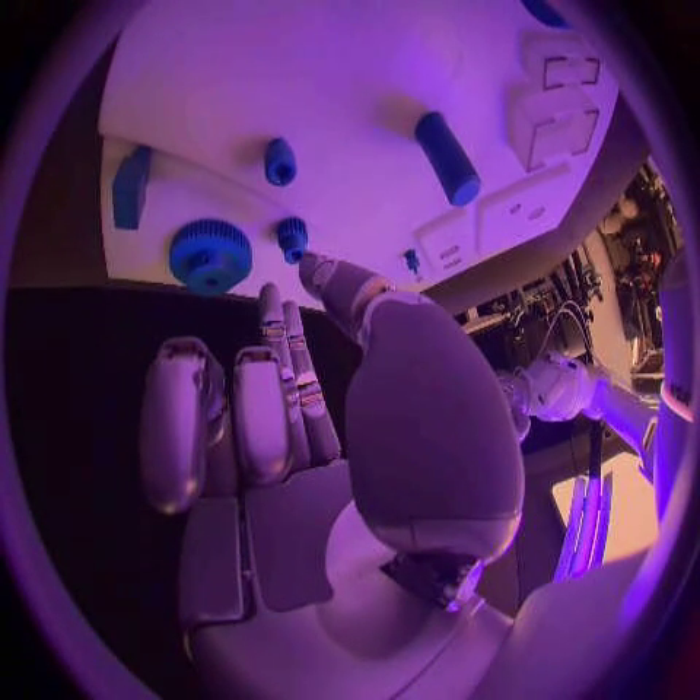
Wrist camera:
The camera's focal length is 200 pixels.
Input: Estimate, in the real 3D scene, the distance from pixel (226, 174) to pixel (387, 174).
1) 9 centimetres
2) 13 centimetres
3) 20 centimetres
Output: 1)
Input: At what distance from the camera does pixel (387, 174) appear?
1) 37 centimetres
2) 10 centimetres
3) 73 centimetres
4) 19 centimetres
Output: 2)
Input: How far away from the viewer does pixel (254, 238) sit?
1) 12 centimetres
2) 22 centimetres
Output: 1)
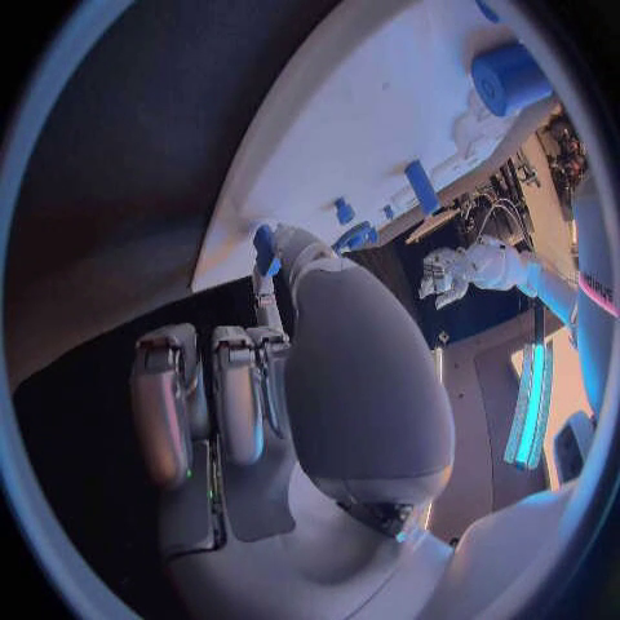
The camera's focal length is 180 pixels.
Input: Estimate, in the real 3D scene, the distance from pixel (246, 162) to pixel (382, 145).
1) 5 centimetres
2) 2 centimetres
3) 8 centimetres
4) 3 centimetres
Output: 3)
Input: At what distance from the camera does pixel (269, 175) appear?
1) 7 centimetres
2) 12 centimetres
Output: 1)
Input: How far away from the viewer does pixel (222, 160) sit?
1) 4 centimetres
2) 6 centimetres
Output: 2)
